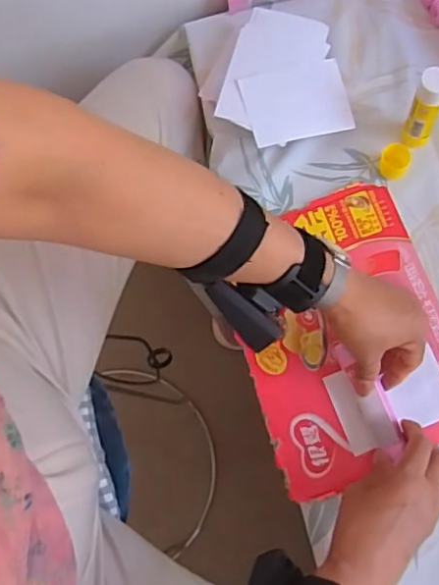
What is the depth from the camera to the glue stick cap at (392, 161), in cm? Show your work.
Opposite edges: (394, 142), (394, 180)
Physical size across the view ≈ 3.9 cm
Size in pixels = 180 − 142 = 38 px
Focal length ≈ 580 px
Depth = focal length × physical size / size in pixels = 580 × 3.9 / 38 = 59.5 cm
